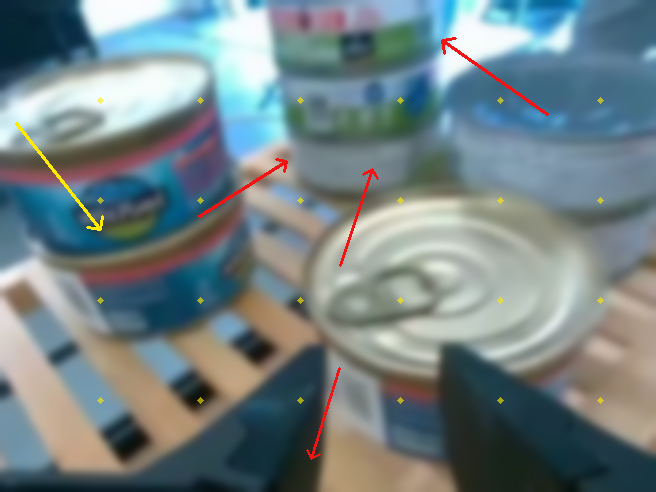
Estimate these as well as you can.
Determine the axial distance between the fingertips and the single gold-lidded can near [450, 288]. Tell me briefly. I'd say 4.5 cm.
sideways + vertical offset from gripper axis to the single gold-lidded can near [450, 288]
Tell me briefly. 2.3 cm right and 0.0 cm up in the tool frame.
